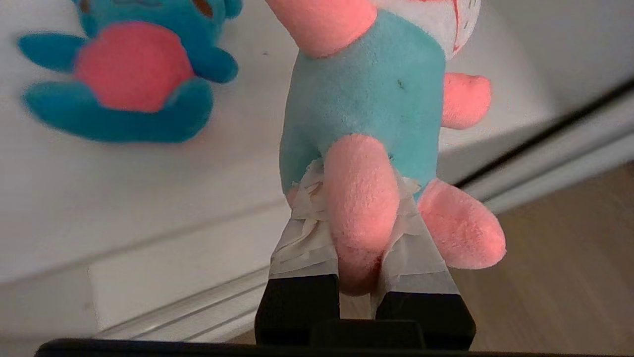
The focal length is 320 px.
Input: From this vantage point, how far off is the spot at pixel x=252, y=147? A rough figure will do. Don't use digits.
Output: three hundred nine millimetres
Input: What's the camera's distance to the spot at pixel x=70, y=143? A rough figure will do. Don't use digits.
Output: two hundred sixty-four millimetres
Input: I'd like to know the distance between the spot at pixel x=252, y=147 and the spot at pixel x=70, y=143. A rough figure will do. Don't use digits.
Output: one hundred forty-nine millimetres
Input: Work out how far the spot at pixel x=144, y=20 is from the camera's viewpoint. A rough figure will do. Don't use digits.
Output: three hundred four millimetres
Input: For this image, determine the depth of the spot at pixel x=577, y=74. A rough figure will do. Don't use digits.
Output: five hundred fourteen millimetres
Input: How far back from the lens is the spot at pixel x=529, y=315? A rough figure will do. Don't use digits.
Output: one thousand fifteen millimetres
